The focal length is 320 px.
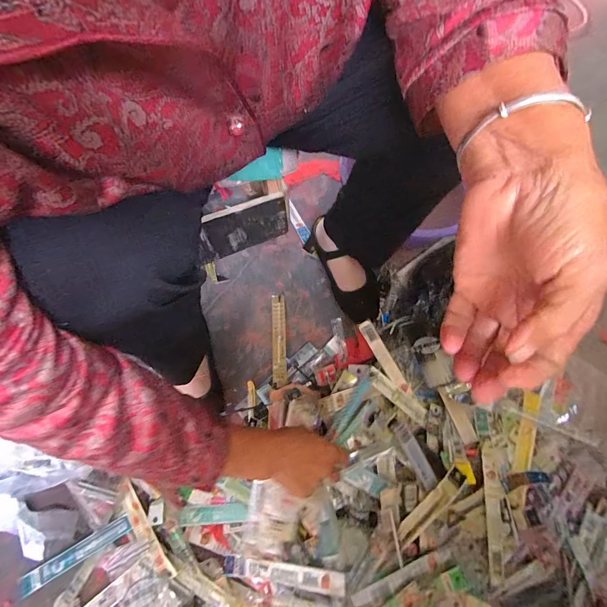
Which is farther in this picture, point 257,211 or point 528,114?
point 257,211

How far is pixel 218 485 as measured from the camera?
502mm

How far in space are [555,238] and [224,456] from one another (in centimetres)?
31.2

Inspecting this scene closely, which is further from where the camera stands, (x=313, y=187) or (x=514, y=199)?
(x=313, y=187)

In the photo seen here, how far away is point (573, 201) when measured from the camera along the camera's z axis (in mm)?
138

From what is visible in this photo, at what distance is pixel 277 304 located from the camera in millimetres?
626

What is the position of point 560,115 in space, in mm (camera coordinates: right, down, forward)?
(125, -91, 154)

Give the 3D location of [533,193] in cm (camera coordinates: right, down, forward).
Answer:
(10.9, -5.2, 15.0)

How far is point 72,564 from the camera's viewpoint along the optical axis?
47.1cm

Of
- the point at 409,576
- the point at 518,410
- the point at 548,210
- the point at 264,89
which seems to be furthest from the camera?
the point at 518,410

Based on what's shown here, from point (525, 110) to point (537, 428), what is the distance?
21.53 inches

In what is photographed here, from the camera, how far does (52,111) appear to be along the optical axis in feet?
0.429

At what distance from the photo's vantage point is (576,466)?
1.742 feet

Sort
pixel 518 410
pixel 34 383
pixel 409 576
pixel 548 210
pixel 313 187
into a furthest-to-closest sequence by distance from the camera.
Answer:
pixel 313 187 > pixel 518 410 > pixel 409 576 > pixel 34 383 > pixel 548 210

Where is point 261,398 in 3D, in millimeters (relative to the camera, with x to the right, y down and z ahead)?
(-72, 165, 556)

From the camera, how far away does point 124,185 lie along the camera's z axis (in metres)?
0.186

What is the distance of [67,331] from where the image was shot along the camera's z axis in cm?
19.9

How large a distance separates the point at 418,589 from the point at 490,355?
39.4 cm

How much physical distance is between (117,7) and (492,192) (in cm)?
17.2

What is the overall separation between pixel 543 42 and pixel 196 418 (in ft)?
1.168

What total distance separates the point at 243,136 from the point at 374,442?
1.469 ft

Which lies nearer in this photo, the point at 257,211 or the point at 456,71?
the point at 456,71

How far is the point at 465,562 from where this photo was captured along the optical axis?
0.438 m
